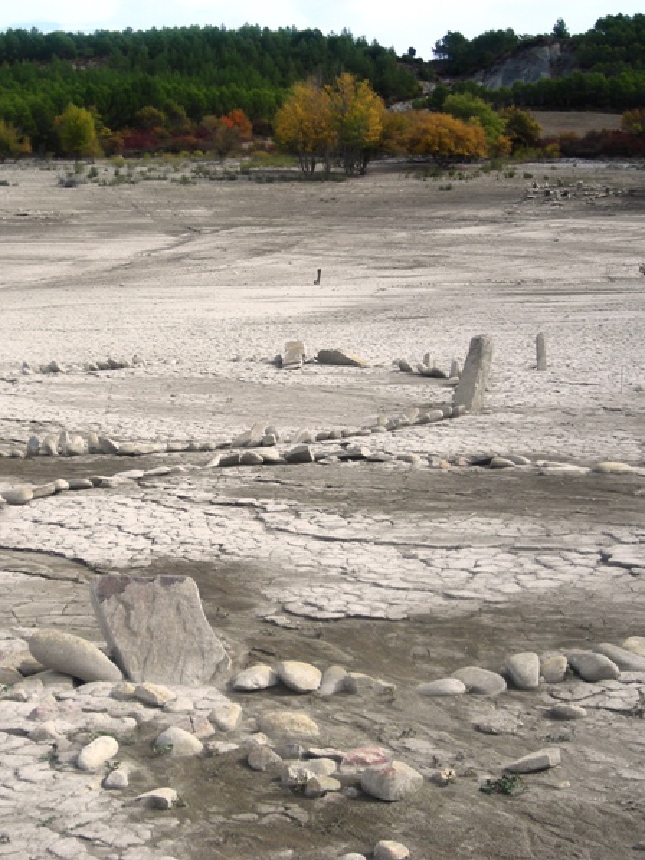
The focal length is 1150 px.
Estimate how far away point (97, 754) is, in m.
4.105
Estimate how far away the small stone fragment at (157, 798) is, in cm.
383.6
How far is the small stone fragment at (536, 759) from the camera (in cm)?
403.9
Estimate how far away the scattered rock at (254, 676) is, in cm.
480.5
